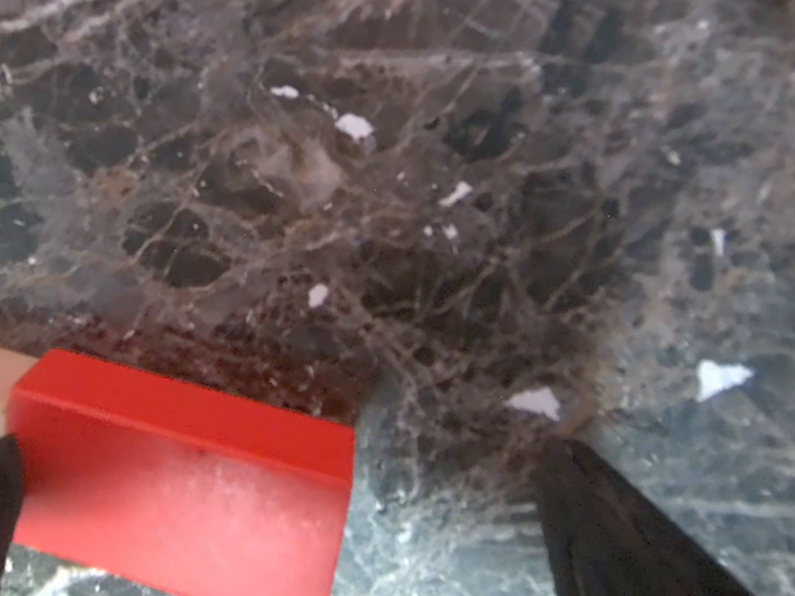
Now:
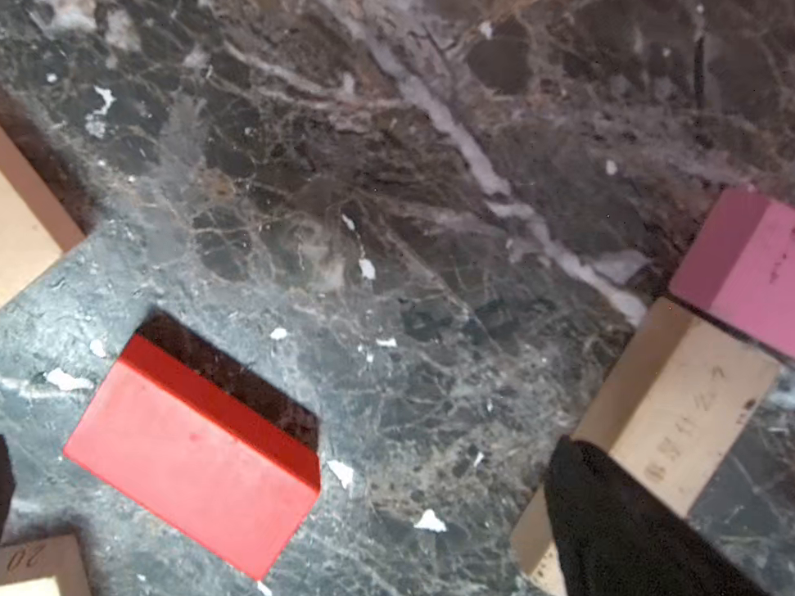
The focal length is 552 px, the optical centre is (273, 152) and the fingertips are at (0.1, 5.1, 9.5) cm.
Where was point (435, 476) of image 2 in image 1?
[673, 311]
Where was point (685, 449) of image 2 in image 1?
out of view
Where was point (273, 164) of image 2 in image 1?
[150, 107]
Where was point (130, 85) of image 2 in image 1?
out of view
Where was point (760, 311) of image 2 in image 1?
out of view
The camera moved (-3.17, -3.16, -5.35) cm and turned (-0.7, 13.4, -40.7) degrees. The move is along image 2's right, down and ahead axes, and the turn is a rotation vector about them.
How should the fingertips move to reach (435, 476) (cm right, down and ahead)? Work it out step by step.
Same point in image 1: (673, 311)
Lens distortion: small
Without the rotation = (673, 311) rotated by (0.7, -13.4, 40.7) degrees = (341, 448)
Shift in x = 341 - 435 = -94 px
Pixels from centre = 341 - 273 = 68 px
Depth = (focal length * move right - pixels from centre * move ahead) / shift = (552 * (-3.17) - 68 * (-5.35)) / (-94) = (-1749.84 - (-363.8)) / (-94) = -1386.04 / (-94) = 14.7 cm
Right of the camera: about 4.4 cm
Down from the camera: about 8.0 cm
Offset = (right, down, depth) - fingertips = (4.4, 8.0, 14.7) - (0.1, 5.1, 9.5) = (4.3, 2.9, 5.2) cm
Between the fingers? no
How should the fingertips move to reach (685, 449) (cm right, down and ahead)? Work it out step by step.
Same point in image 1: out of view, so can't triangulate
Estimated depth: about 13.4 cm
Right of the camera: about 10.1 cm
Down from the camera: about 6.7 cm
Offset = (right, down, depth) - fingertips = (10.1, 6.7, 13.4) - (0.1, 5.1, 9.5) = (10.0, 1.6, 3.9) cm
Between the fingers? no
